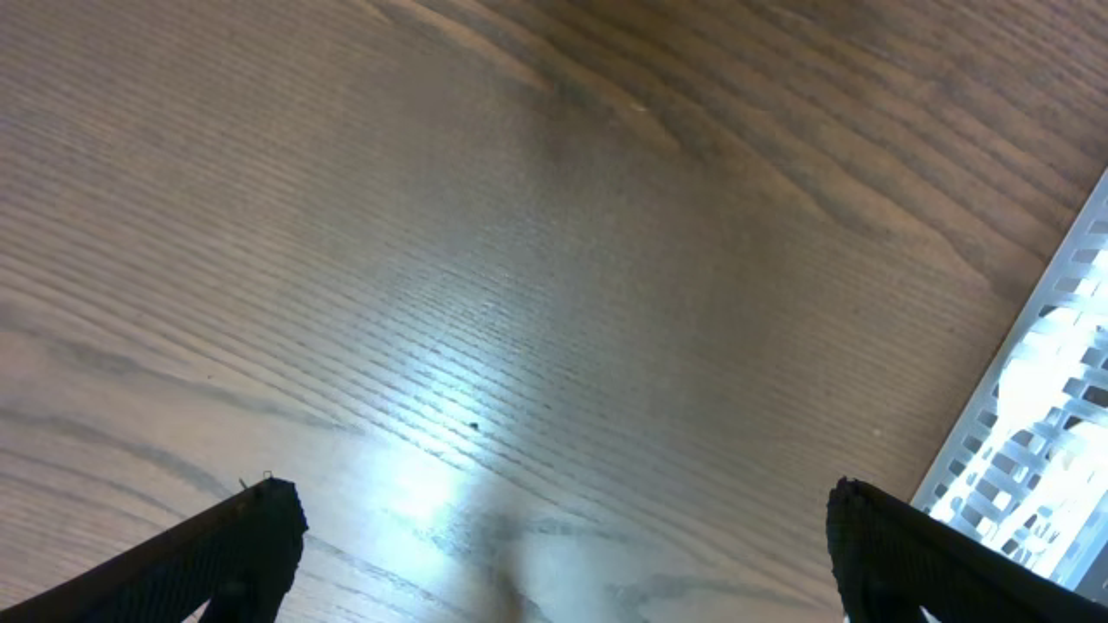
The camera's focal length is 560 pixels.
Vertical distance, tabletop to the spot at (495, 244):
0.0 inches
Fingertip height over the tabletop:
6.7 inches
